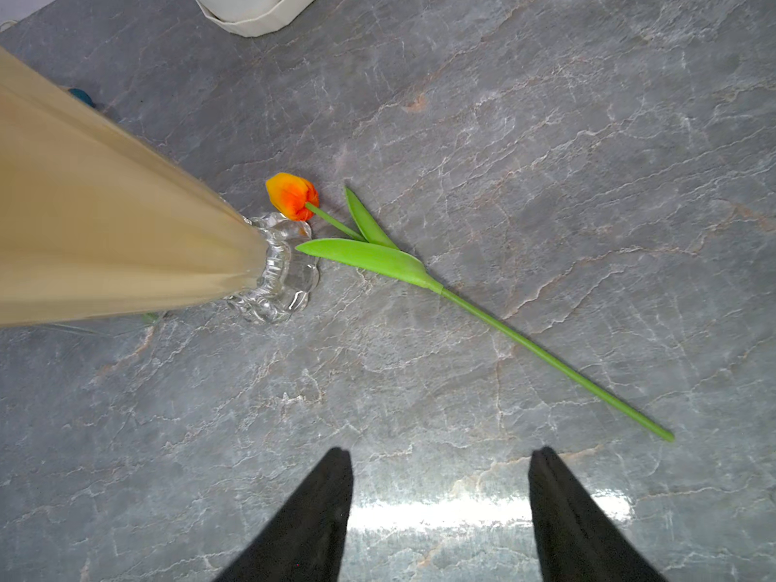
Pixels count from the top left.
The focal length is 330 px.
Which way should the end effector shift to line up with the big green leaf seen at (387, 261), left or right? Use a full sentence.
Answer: With the gripper as reference, the big green leaf seen at (387, 261) sits to the left.
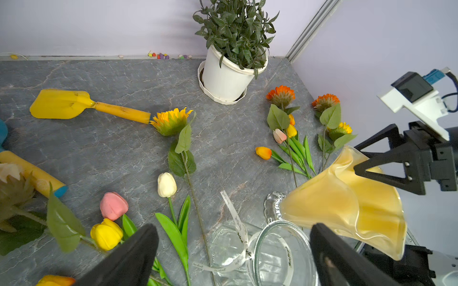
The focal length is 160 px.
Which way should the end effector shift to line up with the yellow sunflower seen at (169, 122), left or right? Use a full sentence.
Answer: With the gripper as reference, the yellow sunflower seen at (169, 122) sits to the left.
